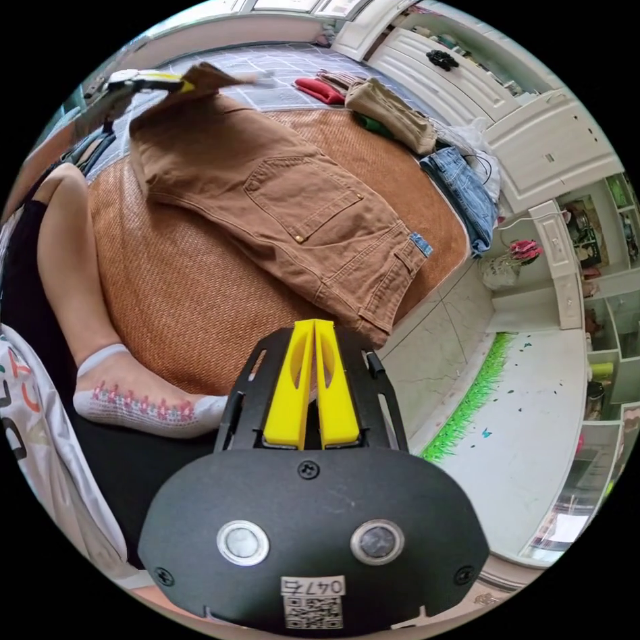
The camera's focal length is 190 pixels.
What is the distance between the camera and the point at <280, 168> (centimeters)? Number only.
36.7

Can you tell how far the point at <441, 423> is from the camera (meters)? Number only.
1.118

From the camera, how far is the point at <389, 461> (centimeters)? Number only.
4.5

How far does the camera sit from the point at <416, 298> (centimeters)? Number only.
46.4

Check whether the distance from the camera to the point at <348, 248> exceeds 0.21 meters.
Yes.

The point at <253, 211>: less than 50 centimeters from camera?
Yes.

